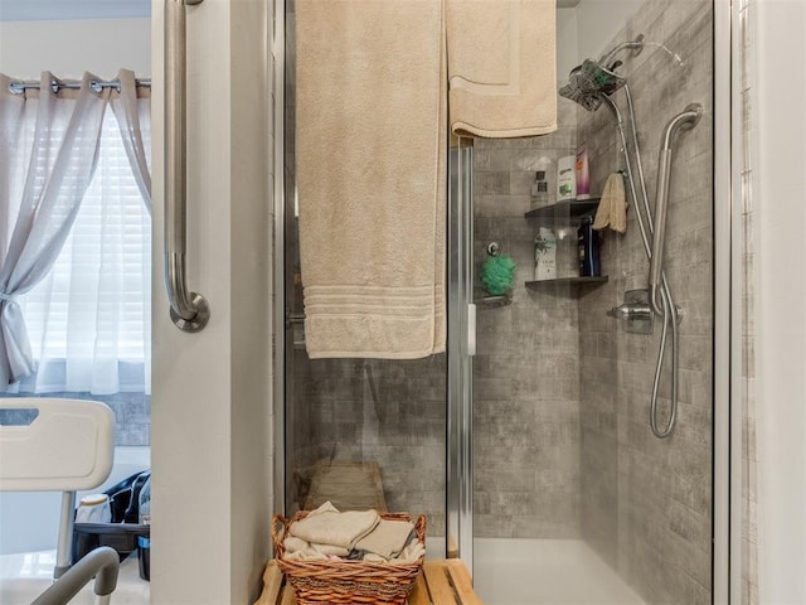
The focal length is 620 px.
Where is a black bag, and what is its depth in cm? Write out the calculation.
Position in the image: (119, 523)
Opposite edges: (76, 562), (150, 473)
Apparent span = √((150 − 76)² + (562 − 473)²) = 116 px
Actual span ≈ 41.5 cm
Distance from the camera = focal length × actual span / apparent span = 620 × 41.5 / 116 = 221.8 cm
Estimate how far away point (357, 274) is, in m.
1.61
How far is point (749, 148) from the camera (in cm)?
155.9
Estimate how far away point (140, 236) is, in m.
2.81
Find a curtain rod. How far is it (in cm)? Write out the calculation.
Position in the image: (73, 85)
Opposite edges: (9, 86), (150, 83)
Apparent span = √((150 − 9)² + (86 − 83)²) = 141 px
Actual span ≈ 62.8 cm
Distance from the camera = focal length × actual span / apparent span = 620 × 62.8 / 141 = 276.1 cm
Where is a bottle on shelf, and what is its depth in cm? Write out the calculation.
Position in the image: (588, 248)
Opposite edges: (587, 216), (591, 276)
Apparent span = √((591 − 587)² + (276 − 216)²) = 60 px
Actual span ≈ 16.7 cm
Distance from the camera = focal length × actual span / apparent span = 620 × 16.7 / 60 = 172.6 cm
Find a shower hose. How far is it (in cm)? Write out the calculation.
Position in the image: (666, 293)
Opposite edges: (624, 86), (674, 429)
Apparent span = √((674 − 624)² + (429 − 86)²) = 347 px
Actual span ≈ 93.0 cm
Distance from the camera = focal length × actual span / apparent span = 620 × 93.0 / 347 = 166.2 cm
